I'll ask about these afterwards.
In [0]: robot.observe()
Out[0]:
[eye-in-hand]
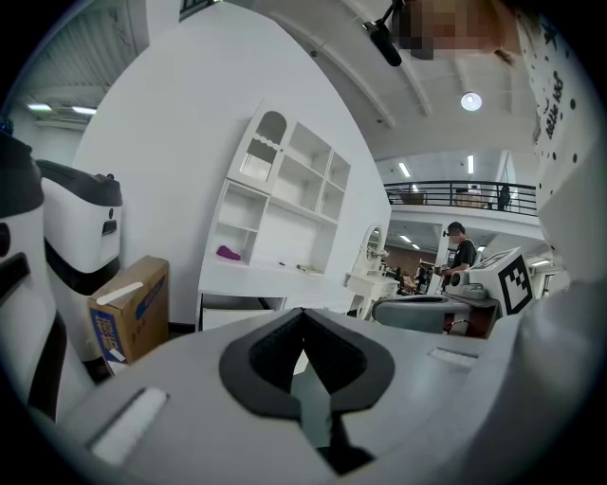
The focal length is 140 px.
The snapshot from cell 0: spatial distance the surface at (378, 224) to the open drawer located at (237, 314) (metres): 2.28
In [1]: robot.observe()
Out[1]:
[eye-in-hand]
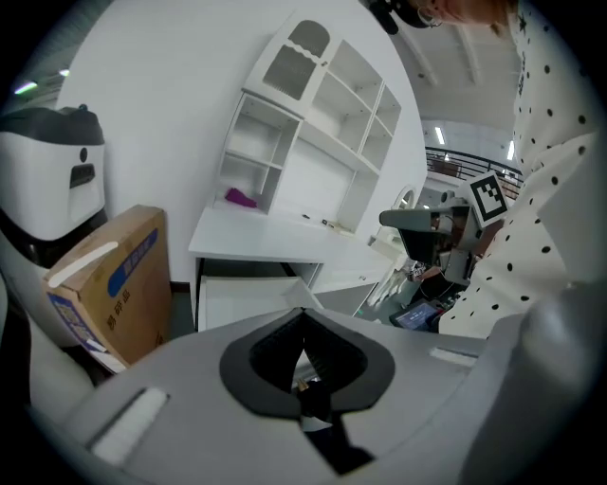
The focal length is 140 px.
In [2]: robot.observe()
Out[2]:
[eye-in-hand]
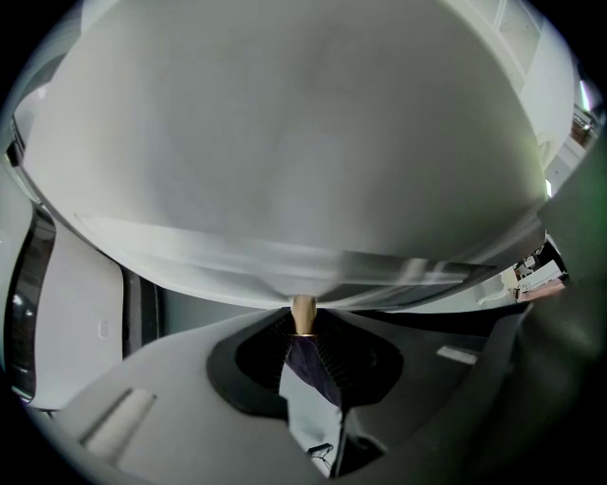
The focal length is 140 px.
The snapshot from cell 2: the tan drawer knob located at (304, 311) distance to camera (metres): 0.09
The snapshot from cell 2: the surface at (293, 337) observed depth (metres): 0.09
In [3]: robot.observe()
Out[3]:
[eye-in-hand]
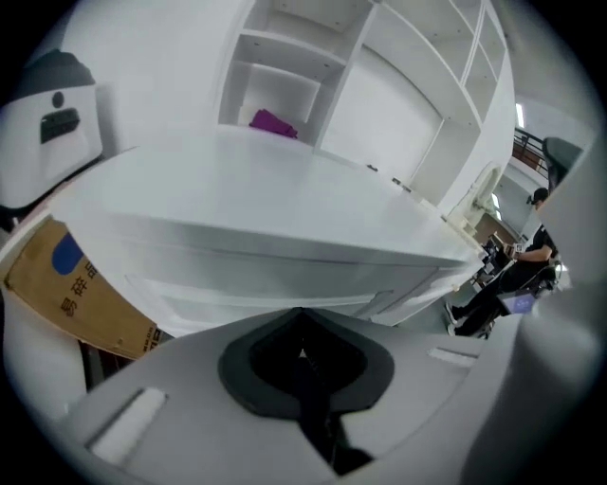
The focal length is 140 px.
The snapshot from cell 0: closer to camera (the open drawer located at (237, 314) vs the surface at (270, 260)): open drawer located at (237, 314)
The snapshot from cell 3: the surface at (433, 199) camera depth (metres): 0.59
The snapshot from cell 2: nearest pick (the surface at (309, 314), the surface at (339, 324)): surface at (339, 324)
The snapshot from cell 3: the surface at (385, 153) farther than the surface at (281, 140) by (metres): 0.28
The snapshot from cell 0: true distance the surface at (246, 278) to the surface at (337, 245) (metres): 1.23
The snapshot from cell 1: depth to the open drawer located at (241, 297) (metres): 0.41
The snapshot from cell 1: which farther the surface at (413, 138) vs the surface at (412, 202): surface at (412, 202)
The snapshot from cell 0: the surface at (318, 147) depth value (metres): 1.17
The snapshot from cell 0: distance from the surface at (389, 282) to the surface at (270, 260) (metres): 1.66
